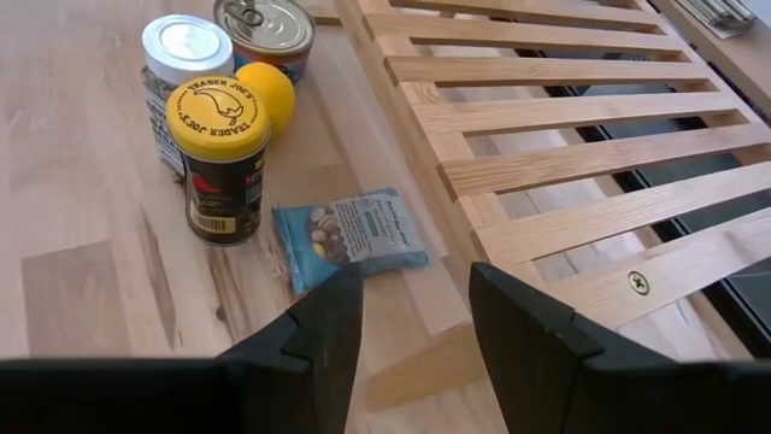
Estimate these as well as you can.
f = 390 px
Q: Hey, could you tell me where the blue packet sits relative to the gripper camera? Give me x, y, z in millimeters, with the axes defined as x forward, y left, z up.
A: (283, 19, -9)
